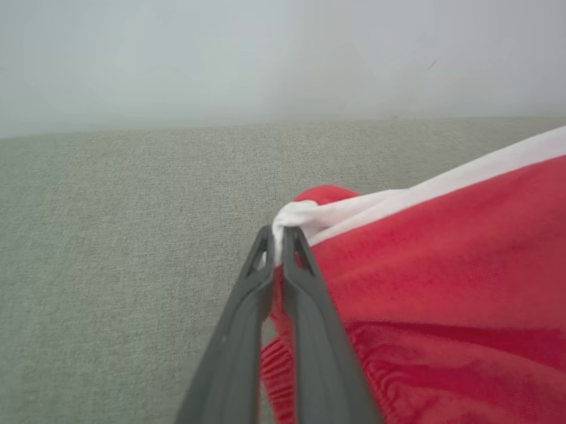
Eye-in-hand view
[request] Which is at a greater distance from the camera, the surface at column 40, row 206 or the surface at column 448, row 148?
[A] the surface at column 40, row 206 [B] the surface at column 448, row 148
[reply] B
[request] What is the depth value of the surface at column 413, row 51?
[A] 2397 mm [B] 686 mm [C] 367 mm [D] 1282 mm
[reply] C
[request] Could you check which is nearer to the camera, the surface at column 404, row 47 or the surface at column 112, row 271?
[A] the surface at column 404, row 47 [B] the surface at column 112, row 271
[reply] B
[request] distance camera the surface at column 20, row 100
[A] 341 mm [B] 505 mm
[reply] A
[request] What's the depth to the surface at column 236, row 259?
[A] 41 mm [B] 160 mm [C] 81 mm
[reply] B
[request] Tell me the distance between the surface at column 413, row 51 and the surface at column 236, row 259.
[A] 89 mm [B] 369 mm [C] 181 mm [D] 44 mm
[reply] B
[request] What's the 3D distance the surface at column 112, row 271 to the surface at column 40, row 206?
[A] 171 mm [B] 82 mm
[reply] B
